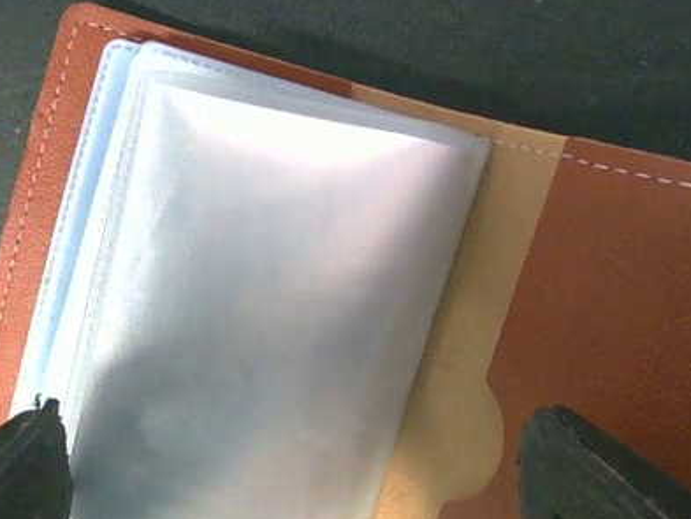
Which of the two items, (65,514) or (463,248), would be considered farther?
(463,248)

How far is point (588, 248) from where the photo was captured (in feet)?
0.348

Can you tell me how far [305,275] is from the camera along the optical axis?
0.107 m

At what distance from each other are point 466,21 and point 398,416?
7.2 centimetres

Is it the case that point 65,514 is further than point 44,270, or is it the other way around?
point 44,270

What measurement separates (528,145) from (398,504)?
0.210 ft

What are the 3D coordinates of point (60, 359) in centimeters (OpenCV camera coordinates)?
(-5.2, 1.8, 12.3)

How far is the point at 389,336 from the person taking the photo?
0.376 ft

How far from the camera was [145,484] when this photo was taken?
0.105 m

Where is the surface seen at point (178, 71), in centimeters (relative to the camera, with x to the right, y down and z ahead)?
(-2.7, -3.0, 10.6)

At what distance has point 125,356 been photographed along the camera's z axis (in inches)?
4.18

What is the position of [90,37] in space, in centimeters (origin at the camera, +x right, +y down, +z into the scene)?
(-4.9, -4.3, 12.5)

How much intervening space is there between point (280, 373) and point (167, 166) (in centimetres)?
3.7

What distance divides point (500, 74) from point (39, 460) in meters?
0.098

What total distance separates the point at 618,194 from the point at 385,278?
36mm

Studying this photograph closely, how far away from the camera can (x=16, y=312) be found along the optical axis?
0.435ft

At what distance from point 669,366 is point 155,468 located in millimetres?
75

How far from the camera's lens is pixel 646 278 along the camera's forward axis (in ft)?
0.330

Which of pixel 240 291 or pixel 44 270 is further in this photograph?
pixel 44 270

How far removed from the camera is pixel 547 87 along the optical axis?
0.416ft

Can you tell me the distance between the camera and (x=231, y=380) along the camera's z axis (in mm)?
108
